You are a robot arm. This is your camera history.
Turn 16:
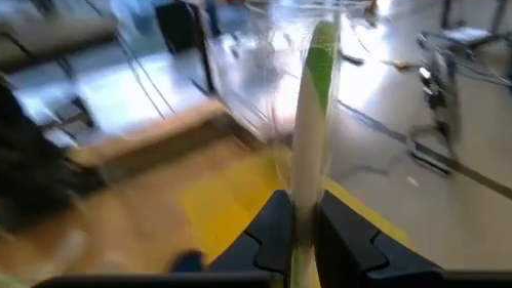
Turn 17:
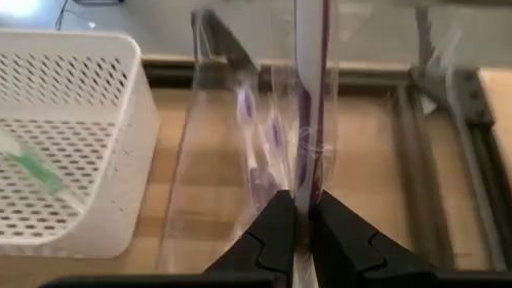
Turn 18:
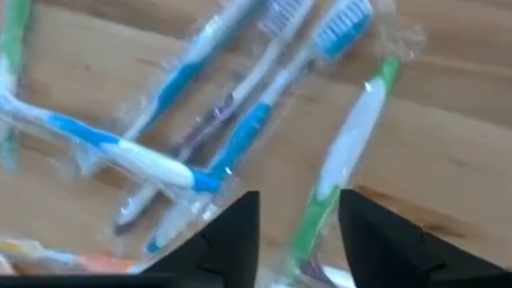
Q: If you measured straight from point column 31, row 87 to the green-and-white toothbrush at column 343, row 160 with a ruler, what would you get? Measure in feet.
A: Point column 31, row 87 and the green-and-white toothbrush at column 343, row 160 sit about 0.7 ft from each other.
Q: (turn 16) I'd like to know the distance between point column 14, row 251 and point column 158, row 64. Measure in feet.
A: The real-world distance between point column 14, row 251 and point column 158, row 64 is approximately 10.2 ft.
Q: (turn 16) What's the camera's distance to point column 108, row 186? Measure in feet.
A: Relative to the camera, point column 108, row 186 sits at a depth of 2.0 ft.
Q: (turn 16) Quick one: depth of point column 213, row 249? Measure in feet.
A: Looking through the camera, point column 213, row 249 is about 1.5 ft away.
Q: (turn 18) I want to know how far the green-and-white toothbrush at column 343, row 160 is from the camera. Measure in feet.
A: The camera is separated from the green-and-white toothbrush at column 343, row 160 by 0.5 ft.
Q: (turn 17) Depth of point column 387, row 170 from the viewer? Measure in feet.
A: Point column 387, row 170 sits 0.9 ft from the camera.
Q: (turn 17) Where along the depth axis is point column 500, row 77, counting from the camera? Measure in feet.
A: Seen from the camera, point column 500, row 77 lies at a depth of 1.0 ft.
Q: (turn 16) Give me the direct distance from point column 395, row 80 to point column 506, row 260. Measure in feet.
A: As the crow flies, point column 395, row 80 to point column 506, row 260 is 5.7 ft.
